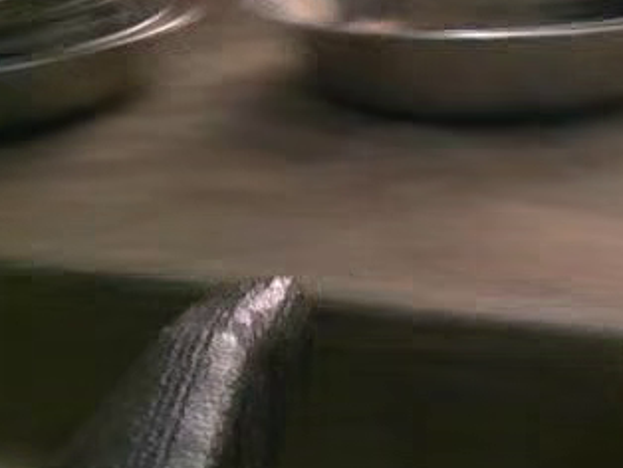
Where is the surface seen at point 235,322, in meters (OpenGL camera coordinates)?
(-0.007, -0.009, -0.083)

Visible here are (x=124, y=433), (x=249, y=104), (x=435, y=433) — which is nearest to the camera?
(x=124, y=433)

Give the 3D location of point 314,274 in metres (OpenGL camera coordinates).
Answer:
(0.001, -0.009, -0.183)

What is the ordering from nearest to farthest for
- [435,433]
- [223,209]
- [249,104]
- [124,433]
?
[124,433] < [435,433] < [223,209] < [249,104]

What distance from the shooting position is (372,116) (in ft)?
0.914

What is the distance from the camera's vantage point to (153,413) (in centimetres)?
6.8

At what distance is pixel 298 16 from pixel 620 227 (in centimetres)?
15.3

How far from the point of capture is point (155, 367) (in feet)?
0.244

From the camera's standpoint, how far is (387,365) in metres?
0.172

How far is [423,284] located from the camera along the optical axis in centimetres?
17.2

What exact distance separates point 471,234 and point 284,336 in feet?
0.357

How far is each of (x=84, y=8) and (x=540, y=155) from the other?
16.7cm

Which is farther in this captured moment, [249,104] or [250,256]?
[249,104]

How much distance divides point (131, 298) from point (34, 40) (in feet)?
0.425

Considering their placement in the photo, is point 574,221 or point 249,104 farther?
point 249,104

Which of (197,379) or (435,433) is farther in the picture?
(435,433)

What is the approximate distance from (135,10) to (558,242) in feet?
0.656

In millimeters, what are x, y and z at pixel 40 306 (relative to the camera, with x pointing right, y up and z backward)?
(-66, -18, -210)

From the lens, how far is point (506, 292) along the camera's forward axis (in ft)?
0.540

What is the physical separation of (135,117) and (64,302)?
11.7 cm

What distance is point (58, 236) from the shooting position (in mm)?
218

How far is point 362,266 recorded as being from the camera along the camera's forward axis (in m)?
0.183

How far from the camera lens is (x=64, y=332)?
21.1 centimetres
